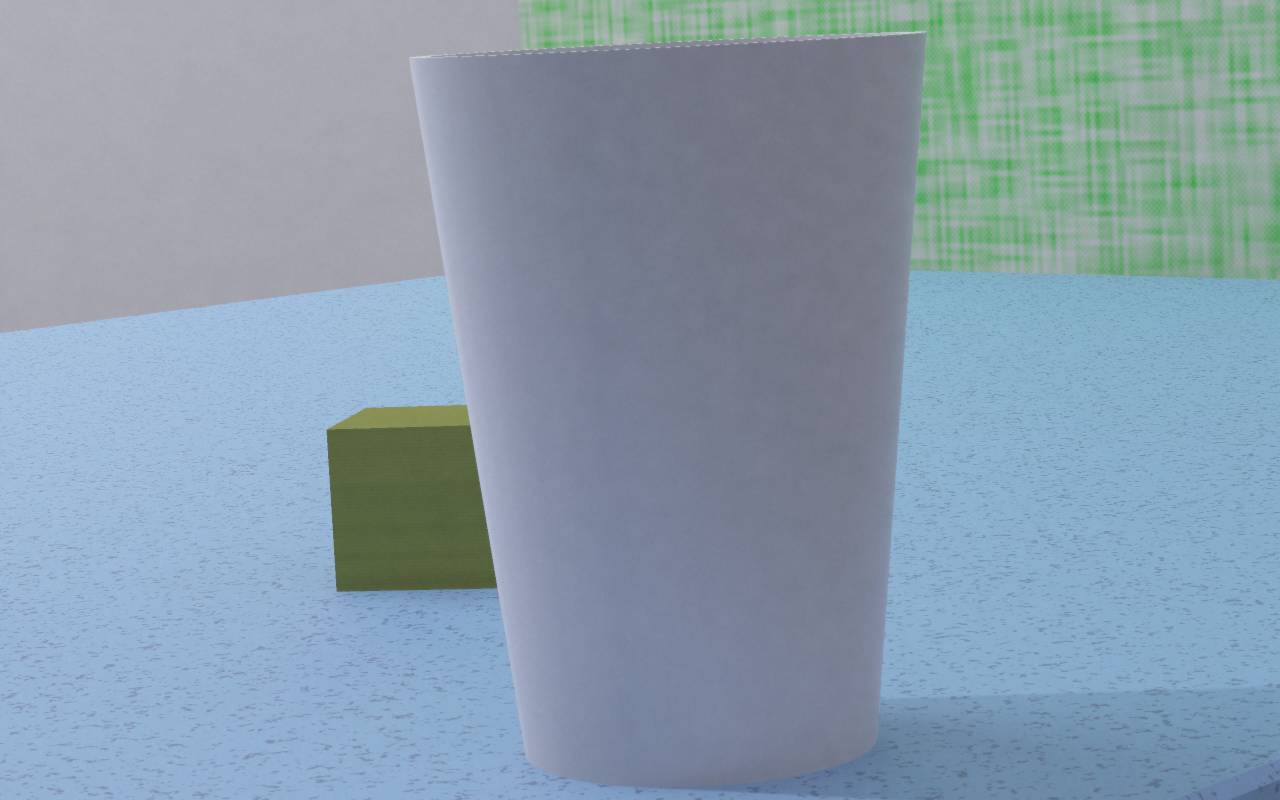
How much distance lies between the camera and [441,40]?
3108 mm

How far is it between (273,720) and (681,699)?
0.285 feet

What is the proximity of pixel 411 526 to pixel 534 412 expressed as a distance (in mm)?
169

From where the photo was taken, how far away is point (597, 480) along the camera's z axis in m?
0.426

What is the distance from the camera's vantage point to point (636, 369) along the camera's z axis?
0.420m

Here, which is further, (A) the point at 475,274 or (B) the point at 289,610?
(B) the point at 289,610

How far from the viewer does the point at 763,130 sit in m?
0.414

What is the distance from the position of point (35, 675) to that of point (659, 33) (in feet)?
2.718

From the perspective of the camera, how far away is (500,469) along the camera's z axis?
439 mm

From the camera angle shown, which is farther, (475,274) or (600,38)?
(600,38)

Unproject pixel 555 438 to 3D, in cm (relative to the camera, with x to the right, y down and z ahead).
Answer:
(-1.2, 0.5, 42.8)

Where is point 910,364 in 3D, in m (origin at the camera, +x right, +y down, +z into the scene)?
(0.081, -0.011, 0.926)

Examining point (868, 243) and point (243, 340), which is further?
point (243, 340)

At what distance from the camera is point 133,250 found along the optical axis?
10.243 ft

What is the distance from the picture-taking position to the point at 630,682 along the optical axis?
432 mm

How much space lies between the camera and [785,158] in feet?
1.367

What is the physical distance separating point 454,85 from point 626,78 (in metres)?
0.028
